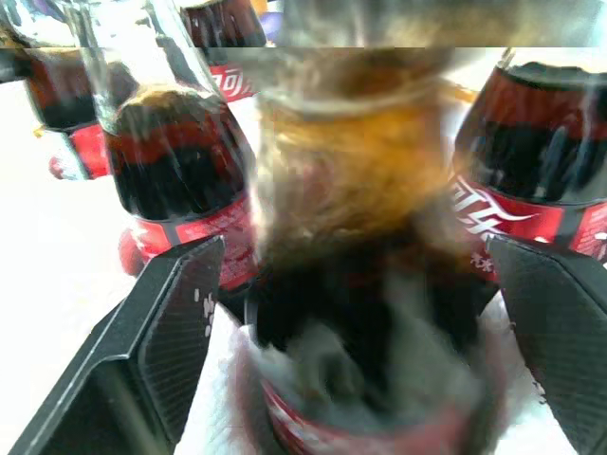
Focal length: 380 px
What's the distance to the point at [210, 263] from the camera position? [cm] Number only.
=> 8.9
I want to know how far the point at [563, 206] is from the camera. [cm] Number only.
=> 11.4
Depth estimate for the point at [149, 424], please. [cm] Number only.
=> 6.2
